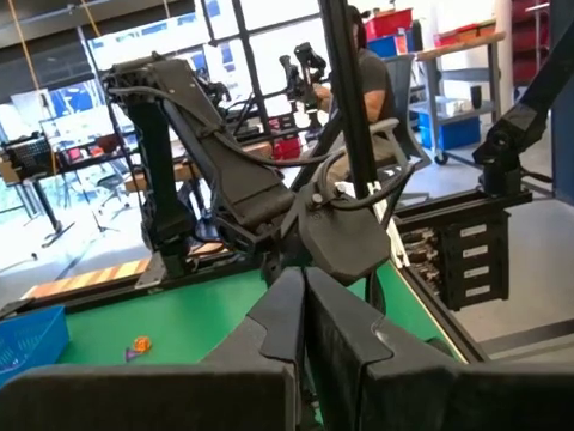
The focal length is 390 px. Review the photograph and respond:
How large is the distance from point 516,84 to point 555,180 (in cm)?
182.5

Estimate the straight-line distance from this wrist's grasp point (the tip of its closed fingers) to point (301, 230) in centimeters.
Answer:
18.5

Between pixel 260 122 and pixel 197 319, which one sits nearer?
pixel 197 319

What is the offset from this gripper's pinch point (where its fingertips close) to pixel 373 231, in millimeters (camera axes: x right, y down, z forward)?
(62, -8, 194)

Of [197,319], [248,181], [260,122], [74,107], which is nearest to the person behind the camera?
[248,181]

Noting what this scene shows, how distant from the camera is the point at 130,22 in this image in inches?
144.87

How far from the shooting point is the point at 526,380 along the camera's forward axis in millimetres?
36

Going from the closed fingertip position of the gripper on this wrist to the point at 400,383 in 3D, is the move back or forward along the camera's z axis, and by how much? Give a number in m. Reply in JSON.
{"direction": "back", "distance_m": 0.064}

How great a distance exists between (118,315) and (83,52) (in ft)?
12.899

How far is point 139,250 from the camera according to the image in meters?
3.193

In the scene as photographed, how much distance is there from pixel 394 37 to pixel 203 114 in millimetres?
3421

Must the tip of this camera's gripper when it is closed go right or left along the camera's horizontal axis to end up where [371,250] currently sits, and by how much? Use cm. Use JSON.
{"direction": "right", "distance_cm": 5.8}

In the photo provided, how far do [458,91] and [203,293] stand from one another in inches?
146.63

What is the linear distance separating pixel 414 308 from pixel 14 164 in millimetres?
4087

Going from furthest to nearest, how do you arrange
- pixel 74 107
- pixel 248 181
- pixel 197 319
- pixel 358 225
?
1. pixel 74 107
2. pixel 197 319
3. pixel 248 181
4. pixel 358 225

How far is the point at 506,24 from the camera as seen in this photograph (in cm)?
361.9

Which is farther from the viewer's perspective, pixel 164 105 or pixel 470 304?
pixel 470 304

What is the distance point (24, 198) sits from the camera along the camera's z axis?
3.928 metres

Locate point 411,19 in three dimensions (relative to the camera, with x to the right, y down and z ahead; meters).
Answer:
(1.078, -1.694, 3.417)

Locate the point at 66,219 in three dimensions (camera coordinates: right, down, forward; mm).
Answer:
(-2375, 46, 4022)

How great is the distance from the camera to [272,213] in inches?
14.44

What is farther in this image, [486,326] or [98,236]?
[98,236]

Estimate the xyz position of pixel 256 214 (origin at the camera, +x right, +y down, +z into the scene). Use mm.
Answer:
(-29, 0, 362)

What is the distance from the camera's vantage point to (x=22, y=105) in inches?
144.02

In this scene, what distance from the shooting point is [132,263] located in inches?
33.63

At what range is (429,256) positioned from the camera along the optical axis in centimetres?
72.2

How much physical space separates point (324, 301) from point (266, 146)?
1.912 metres
